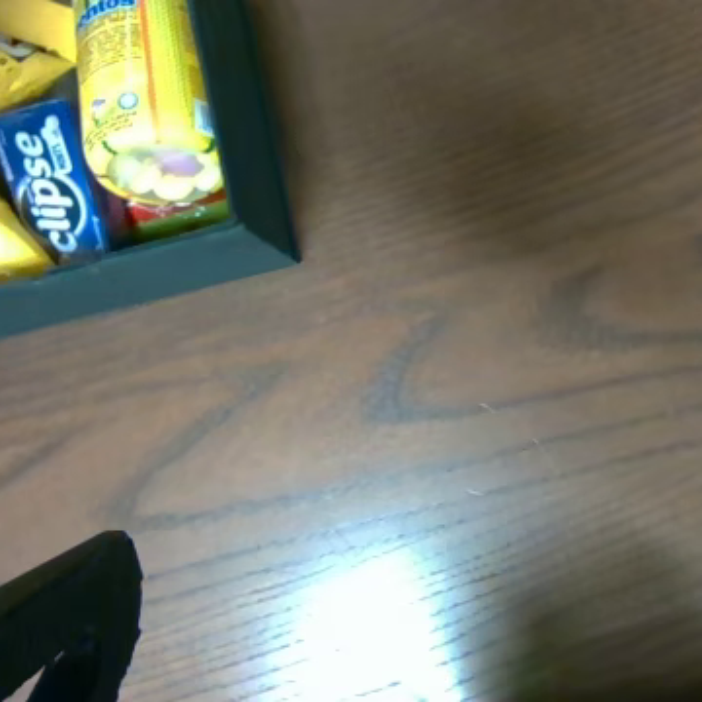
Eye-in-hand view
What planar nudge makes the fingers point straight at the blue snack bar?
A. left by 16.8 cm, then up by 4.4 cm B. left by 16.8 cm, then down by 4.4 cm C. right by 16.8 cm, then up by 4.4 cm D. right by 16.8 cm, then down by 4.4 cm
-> A.
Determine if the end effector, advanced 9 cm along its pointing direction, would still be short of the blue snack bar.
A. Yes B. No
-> A.
